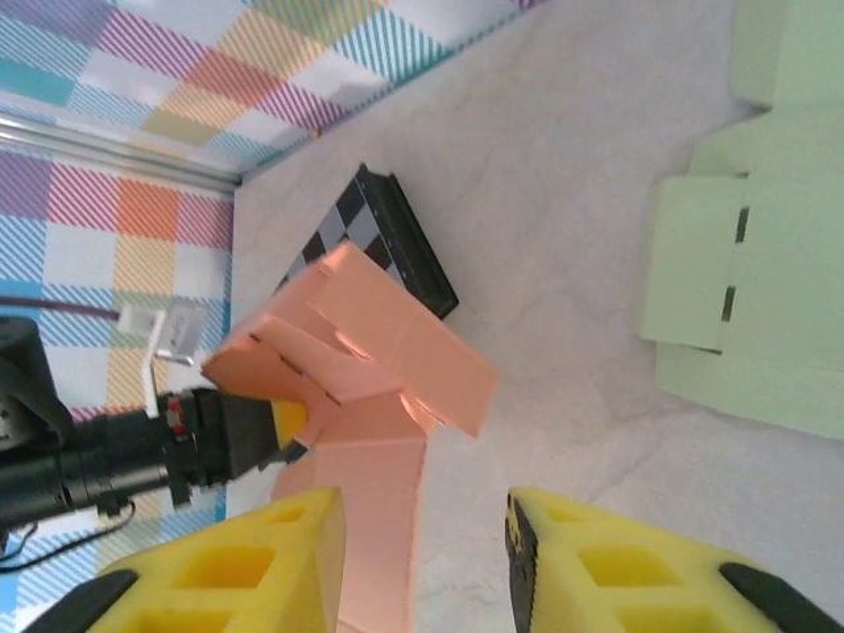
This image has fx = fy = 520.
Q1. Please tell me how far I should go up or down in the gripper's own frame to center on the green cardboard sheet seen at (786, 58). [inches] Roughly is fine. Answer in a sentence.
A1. In gripper coordinates, the vertical correction needed to align with the green cardboard sheet seen at (786, 58) is 3 inches up.

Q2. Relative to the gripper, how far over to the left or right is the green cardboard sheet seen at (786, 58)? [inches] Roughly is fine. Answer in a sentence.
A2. I need to move sideways to line up with the green cardboard sheet seen at (786, 58), and the move is 8 inches to the right.

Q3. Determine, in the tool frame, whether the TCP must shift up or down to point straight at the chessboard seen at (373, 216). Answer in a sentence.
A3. To aim directly at the chessboard seen at (373, 216), the end effector must shift, in its own frame, down.

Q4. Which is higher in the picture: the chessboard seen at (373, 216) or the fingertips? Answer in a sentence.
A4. The chessboard seen at (373, 216) is higher in the picture.

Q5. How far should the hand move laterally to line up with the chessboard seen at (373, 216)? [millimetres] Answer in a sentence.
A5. Measured left/right from the fingertips, the chessboard seen at (373, 216) sits 45 millimetres to the left.

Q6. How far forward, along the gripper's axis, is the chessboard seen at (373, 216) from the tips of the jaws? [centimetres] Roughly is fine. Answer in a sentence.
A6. In the pointing direction, the distance still to close between the jaws and the chessboard seen at (373, 216) is 44 centimetres.

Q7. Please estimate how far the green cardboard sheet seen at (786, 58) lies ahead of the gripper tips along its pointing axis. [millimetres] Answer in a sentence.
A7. The approach depth from the fingertips to the green cardboard sheet seen at (786, 58) is about 252 millimetres.

